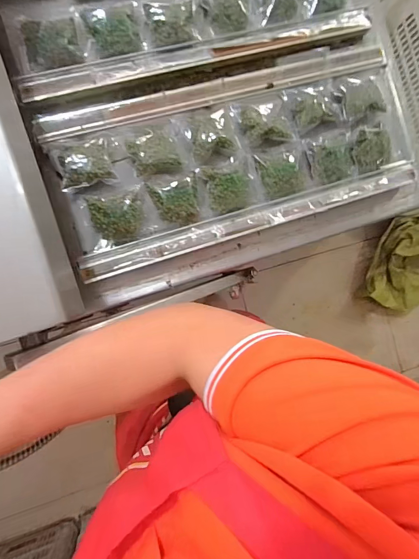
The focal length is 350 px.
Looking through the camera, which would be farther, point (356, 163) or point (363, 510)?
point (356, 163)

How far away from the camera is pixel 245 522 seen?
19.1cm

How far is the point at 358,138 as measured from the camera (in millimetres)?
602

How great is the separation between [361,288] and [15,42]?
1463 millimetres

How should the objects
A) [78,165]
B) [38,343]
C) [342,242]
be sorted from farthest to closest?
[342,242]
[78,165]
[38,343]

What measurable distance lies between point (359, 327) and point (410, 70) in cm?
97.3

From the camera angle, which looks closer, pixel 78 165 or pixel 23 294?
pixel 23 294

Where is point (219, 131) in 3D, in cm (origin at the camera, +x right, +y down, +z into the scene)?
(1.6, -23.9, 56.1)

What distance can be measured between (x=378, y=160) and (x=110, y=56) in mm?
477

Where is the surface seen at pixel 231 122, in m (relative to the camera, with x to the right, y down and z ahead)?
(0.037, -0.258, 0.569)

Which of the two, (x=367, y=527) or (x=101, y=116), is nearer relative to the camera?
(x=367, y=527)

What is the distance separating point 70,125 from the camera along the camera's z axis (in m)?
0.535

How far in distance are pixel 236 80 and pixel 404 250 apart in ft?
3.744

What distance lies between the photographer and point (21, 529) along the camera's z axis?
1.426 m

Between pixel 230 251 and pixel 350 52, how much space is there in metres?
0.422

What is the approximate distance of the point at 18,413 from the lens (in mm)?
273

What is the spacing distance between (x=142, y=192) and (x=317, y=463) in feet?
1.526

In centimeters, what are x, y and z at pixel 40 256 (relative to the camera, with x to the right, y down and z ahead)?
(-17.7, -2.4, 36.3)

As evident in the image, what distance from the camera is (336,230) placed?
647 mm

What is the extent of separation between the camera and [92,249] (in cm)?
54.7

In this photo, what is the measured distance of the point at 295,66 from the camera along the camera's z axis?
0.589m

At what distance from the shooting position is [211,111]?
1.922ft

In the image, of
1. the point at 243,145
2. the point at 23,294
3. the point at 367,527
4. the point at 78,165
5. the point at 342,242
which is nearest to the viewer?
the point at 367,527
